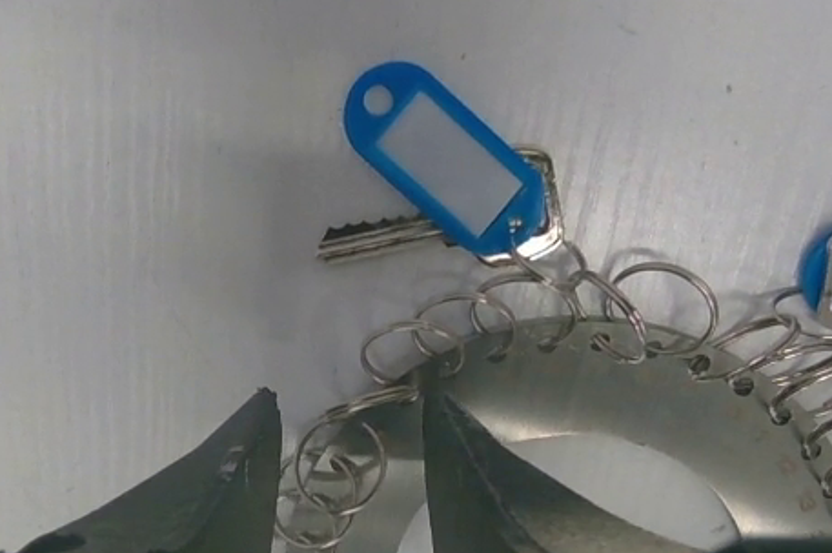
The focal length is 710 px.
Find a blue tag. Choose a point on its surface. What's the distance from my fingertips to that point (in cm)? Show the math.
Where the fingertips would meet: pixel (350, 408), depth ≈ 14.9 cm
Blue tag: pixel (405, 122), depth ≈ 15.0 cm
Forward = object depth − fingertip depth = 15.0 − 14.9 = 0.1 cm
Right of the fingertips ≈ 1.1 cm
Down from the fingertips ≈ -6.0 cm
Distance = √(forward² + right² + down²) = √(0.1² + 1.1² + (-6.0)²) = 6.1 cm
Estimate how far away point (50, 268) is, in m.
0.164
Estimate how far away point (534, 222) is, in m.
0.153
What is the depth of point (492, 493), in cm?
9.1
